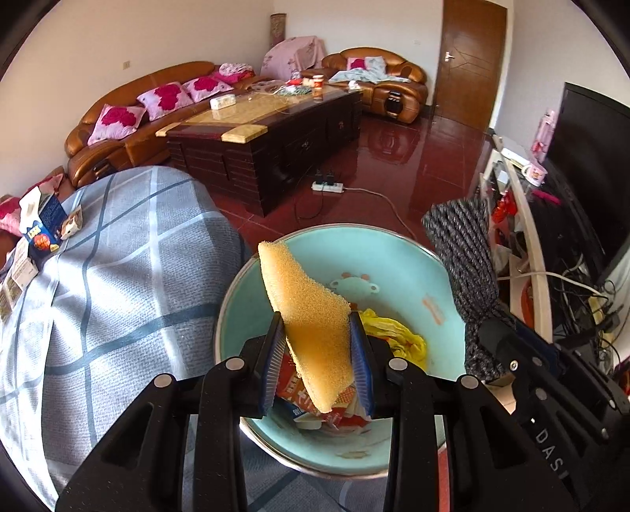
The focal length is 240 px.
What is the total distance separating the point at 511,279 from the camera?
572 mm

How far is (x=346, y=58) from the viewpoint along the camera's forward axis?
90.86 inches

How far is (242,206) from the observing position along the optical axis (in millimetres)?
1216

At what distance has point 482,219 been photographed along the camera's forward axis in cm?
12.7

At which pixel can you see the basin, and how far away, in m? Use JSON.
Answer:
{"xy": [394, 252], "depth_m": 0.240}

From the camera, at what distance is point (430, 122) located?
239.9 centimetres

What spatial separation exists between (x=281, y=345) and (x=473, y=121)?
3857mm

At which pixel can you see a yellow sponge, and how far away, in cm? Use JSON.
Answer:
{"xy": [307, 315], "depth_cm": 11.1}

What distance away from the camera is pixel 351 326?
0.107 meters

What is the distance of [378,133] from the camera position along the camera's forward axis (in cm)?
195.0

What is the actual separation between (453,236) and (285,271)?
10.1cm

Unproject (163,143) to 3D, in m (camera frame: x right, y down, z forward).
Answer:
(-1.219, -0.929, 1.511)

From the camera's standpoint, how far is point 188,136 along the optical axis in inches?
38.39

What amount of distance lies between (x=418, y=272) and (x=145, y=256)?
0.899 feet

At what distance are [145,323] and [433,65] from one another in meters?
3.760

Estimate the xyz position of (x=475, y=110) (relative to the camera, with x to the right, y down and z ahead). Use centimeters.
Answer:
(223.8, -208.4, 237.2)

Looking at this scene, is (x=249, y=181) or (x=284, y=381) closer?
(x=284, y=381)

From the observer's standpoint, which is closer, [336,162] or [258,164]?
[258,164]

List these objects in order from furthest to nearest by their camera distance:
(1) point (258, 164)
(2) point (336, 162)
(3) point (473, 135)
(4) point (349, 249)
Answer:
1. (3) point (473, 135)
2. (2) point (336, 162)
3. (1) point (258, 164)
4. (4) point (349, 249)
